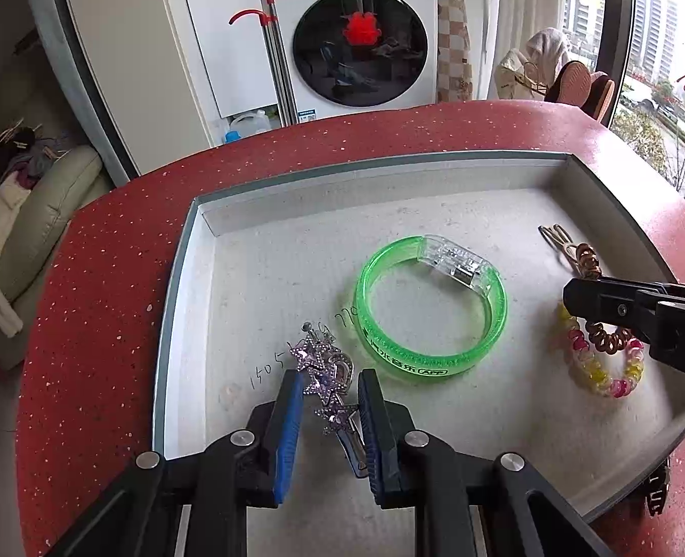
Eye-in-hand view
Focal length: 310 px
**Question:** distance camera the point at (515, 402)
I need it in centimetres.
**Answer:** approx. 11.9cm

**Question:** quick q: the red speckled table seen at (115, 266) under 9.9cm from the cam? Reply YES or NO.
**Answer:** NO

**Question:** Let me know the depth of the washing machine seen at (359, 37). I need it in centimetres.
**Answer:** approx. 85.7cm

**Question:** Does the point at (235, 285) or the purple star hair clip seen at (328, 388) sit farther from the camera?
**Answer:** the point at (235, 285)

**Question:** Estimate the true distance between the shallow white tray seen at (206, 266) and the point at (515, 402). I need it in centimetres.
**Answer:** approx. 18.2cm

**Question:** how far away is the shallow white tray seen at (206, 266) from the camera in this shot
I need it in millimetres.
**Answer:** approx. 177mm

